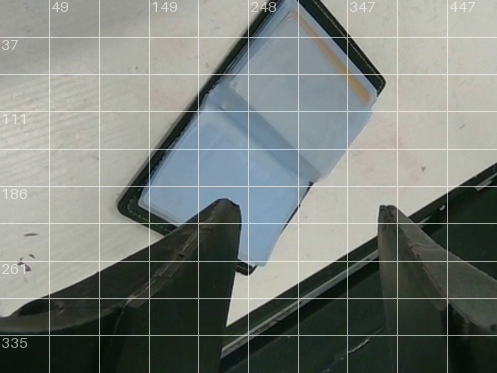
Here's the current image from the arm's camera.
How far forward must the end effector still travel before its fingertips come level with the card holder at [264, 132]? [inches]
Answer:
4.4 inches.
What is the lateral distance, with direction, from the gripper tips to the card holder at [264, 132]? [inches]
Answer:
1.2 inches left.
